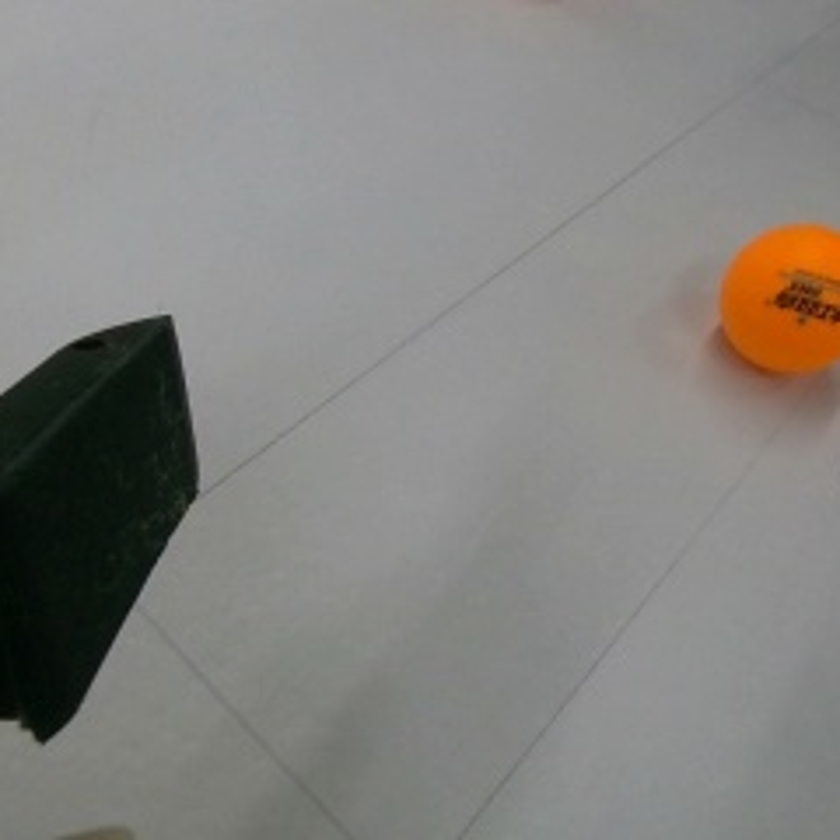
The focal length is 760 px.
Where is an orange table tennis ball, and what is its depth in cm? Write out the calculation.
Location: (799, 295)
Opposite edges: (799, 225), (799, 369)
Span in pixels = 369 - 225 = 144 px
Physical span ≈ 3.8 cm
Depth = focal length × physical span / span in pixels = 760 × 3.8 / 144 = 20.1 cm
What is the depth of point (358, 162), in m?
0.256
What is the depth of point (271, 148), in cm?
25.4
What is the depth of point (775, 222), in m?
0.262
